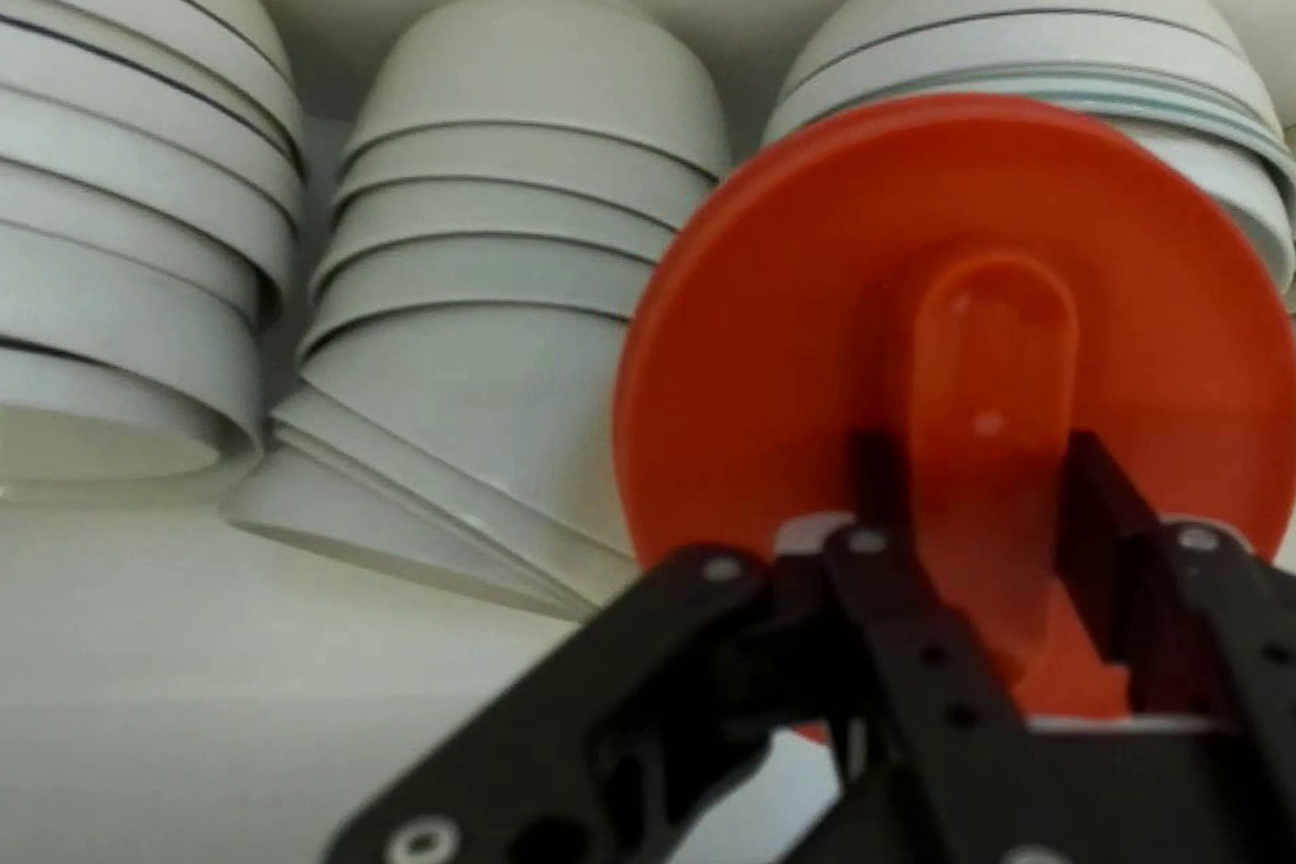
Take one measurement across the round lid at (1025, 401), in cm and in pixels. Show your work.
Actual size ~ 12.0 cm
Edge pixels: (664, 262), (1292, 505)
Size in the image = sqrt((1292 - 664)**2 + (505 - 262)**2) = 673 px
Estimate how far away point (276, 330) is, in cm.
35.0
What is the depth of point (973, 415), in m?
0.157
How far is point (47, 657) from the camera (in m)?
0.362
